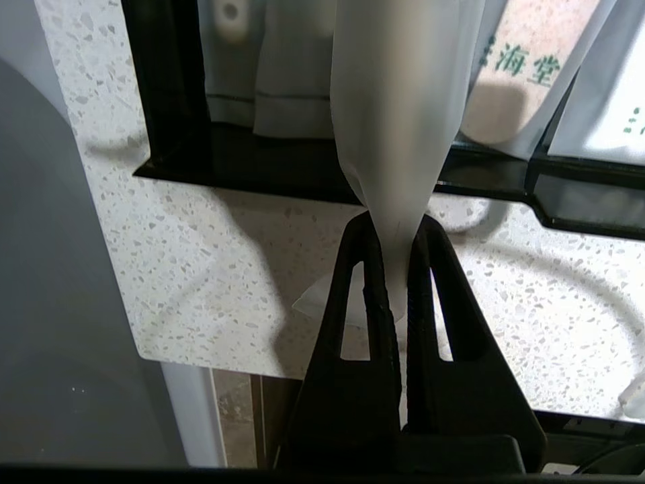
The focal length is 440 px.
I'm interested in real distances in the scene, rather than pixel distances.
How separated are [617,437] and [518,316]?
0.27 meters

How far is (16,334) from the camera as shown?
1.16m

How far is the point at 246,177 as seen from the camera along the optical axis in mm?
138

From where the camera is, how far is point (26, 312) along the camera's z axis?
3.677 ft

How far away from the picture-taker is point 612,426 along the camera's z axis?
1.260 feet

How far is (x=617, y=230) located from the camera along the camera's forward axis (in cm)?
12.3

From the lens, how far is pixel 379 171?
0.372 ft

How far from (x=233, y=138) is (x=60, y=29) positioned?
8.2 centimetres

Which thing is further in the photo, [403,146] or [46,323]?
[46,323]

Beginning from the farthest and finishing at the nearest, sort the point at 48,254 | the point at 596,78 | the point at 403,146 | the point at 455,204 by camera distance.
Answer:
the point at 48,254 > the point at 455,204 > the point at 596,78 > the point at 403,146

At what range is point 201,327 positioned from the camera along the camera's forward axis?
26.1cm

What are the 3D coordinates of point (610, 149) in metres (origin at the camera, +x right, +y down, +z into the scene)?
(0.100, -0.032, 0.145)

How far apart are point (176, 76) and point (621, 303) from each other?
22.0cm

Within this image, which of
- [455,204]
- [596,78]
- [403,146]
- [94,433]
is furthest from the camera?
[94,433]

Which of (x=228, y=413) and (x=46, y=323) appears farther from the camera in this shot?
(x=46, y=323)

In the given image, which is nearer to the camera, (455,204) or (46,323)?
(455,204)

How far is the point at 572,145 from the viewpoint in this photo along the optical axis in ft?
0.49

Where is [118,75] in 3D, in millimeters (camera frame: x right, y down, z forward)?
(-80, -65, 182)

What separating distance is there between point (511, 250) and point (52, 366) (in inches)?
51.76

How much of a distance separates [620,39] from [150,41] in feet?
0.45

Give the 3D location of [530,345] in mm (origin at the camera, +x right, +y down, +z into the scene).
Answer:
(114, 57, 232)

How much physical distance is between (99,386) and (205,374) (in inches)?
28.88

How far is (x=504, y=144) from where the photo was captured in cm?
15.4
